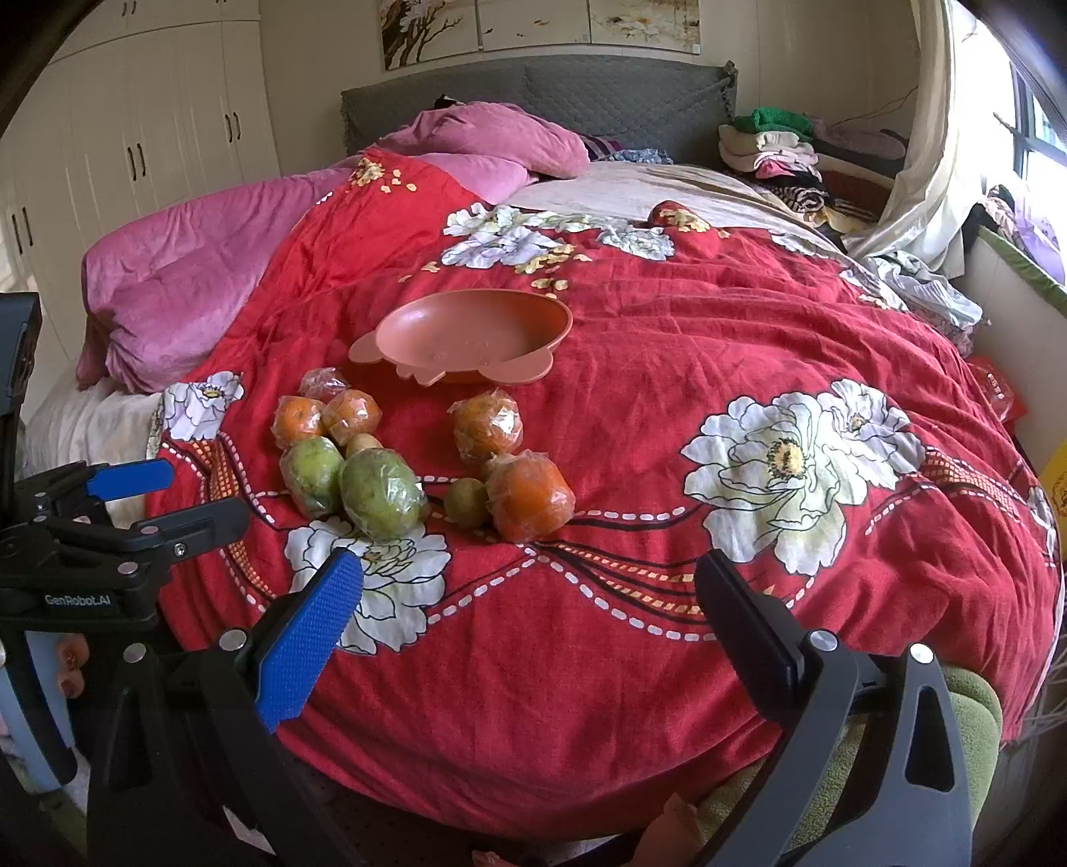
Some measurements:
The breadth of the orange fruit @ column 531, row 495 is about 0.039 meters.
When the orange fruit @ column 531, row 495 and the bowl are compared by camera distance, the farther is the bowl.
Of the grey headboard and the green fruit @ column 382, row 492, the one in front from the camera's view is the green fruit.
